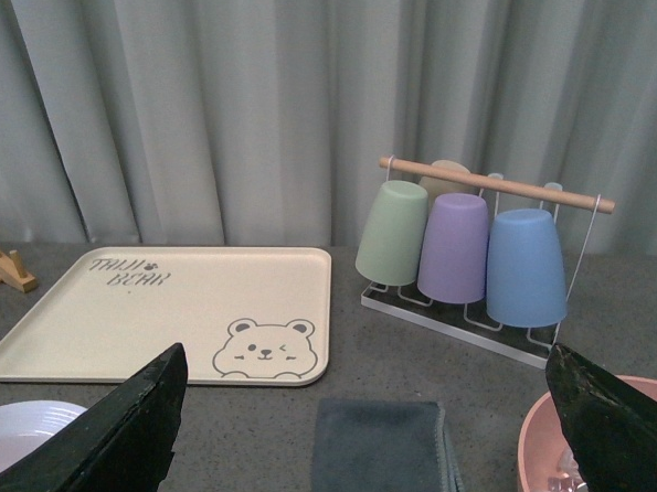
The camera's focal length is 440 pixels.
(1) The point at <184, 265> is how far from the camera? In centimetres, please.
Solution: 66.4 cm
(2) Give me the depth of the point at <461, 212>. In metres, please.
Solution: 0.451 m
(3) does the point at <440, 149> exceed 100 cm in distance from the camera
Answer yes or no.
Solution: no
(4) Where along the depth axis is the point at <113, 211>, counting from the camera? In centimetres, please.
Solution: 68.2 cm
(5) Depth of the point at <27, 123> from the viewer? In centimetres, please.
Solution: 61.8 cm
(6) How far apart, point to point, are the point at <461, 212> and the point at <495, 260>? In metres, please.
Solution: 0.060 m
